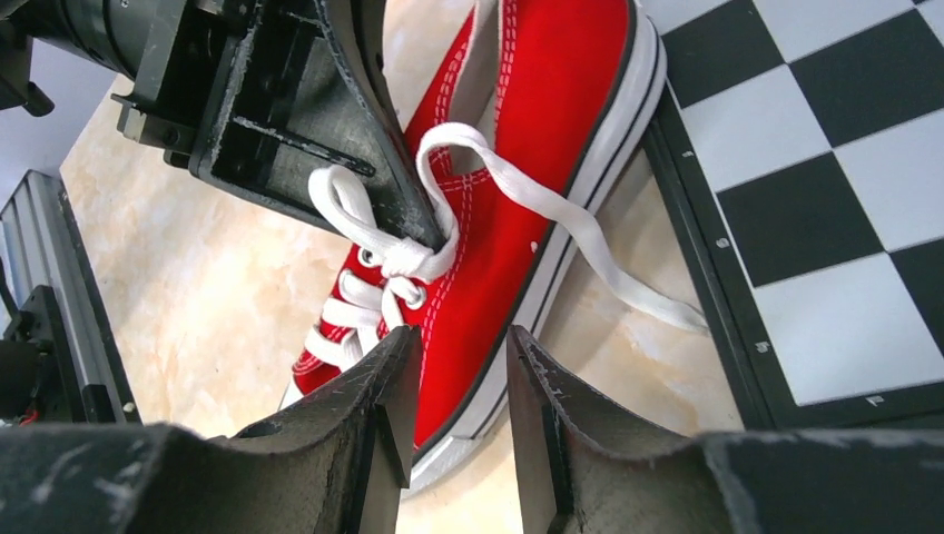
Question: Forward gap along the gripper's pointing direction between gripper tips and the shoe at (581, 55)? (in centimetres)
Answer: 7.6 centimetres in the pointing direction.

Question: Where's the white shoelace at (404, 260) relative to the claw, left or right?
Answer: Left.

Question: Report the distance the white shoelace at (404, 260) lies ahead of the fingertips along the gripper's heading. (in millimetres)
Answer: I'd say 26 millimetres.

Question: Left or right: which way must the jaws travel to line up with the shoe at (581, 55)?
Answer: Going by the photo, right.

